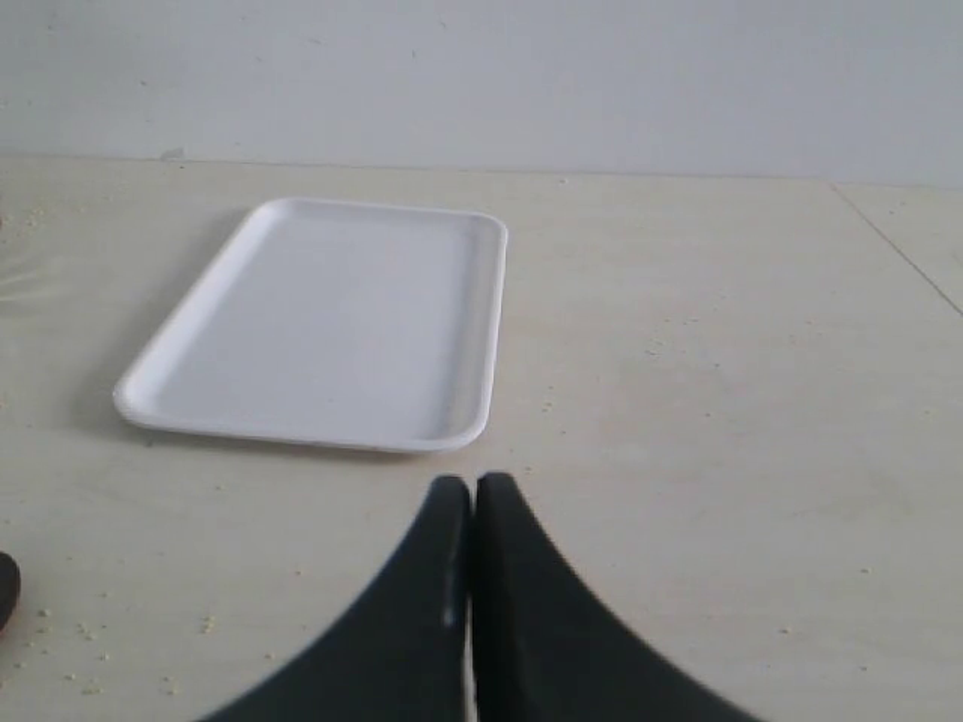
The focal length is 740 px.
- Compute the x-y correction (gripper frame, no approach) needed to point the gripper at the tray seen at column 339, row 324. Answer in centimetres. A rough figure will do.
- left 8 centimetres, down 9 centimetres
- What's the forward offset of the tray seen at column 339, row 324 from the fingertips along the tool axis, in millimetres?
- roughly 338 millimetres
